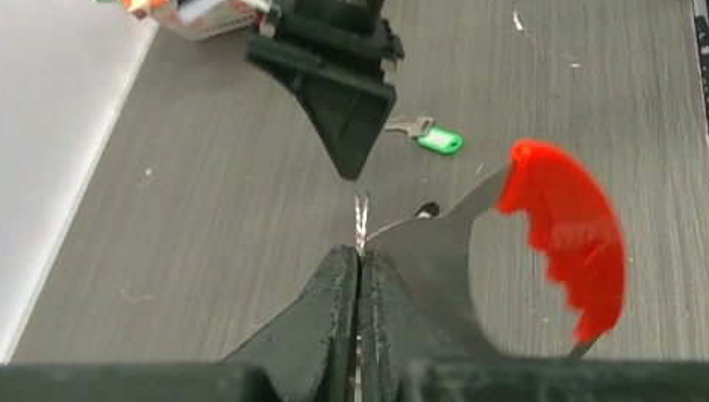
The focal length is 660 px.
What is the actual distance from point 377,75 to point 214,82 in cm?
44.7

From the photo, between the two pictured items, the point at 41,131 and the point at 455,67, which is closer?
the point at 455,67

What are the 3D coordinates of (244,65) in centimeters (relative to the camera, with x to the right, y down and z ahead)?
(-13.5, -16.6, 80.6)

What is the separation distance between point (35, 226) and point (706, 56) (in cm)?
74.6

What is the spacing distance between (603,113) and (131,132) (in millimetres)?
589

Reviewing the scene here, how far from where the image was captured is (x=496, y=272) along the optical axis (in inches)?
19.48

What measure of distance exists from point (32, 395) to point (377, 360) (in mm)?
56

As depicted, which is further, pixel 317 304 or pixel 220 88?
pixel 220 88

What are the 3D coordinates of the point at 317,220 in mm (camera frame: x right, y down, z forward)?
(-34, 18, 611)

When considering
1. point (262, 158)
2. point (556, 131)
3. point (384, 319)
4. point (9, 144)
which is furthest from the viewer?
point (9, 144)

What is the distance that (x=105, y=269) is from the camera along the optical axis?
72.5 cm

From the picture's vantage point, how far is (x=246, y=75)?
0.79 metres

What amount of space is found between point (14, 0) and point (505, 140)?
0.64 m

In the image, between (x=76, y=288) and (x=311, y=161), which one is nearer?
(x=311, y=161)

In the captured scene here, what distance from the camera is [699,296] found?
16.37 inches

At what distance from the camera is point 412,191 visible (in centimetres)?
57.5

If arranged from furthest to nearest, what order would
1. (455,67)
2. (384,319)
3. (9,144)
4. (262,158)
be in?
1. (9,144)
2. (262,158)
3. (455,67)
4. (384,319)

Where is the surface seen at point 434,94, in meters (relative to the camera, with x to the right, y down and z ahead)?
(0.076, -0.102, 0.624)

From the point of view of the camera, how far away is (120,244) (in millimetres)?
737

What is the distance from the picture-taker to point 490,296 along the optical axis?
488 millimetres

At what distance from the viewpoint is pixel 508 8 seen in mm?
639

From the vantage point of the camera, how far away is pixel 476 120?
1.911ft

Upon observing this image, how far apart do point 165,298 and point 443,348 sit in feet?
1.99
